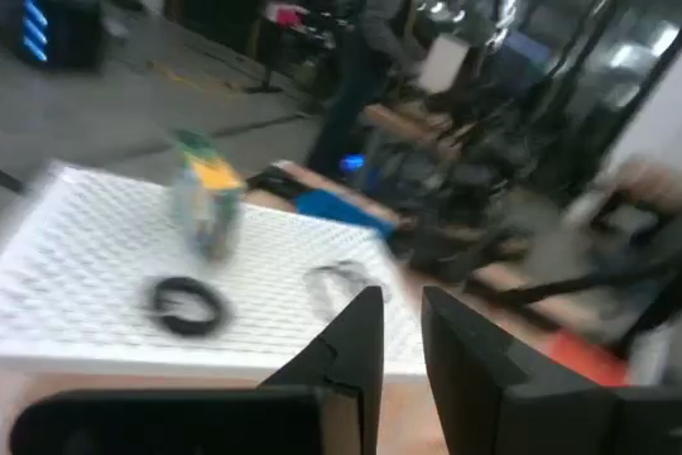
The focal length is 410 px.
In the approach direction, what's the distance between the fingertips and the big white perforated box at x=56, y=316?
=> around 10.7 cm
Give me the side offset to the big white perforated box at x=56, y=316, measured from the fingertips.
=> left: 19.3 cm
